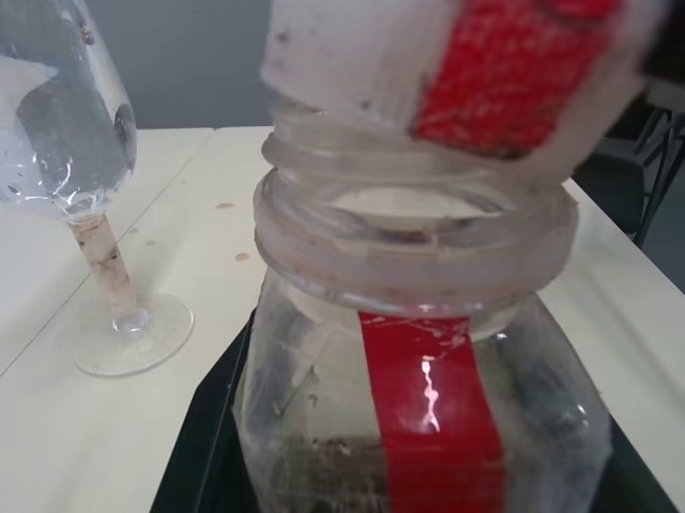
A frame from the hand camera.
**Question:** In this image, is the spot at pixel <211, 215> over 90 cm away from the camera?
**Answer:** No.

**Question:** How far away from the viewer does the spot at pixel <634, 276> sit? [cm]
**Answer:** 28.6 cm.

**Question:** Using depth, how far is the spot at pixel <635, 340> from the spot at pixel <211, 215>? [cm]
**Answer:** 32.5 cm.

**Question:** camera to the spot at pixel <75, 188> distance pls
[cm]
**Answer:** 17.9 cm.

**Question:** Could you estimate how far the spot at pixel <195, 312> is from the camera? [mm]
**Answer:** 268 mm.

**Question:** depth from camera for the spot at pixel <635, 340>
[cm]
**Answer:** 23.9 cm.

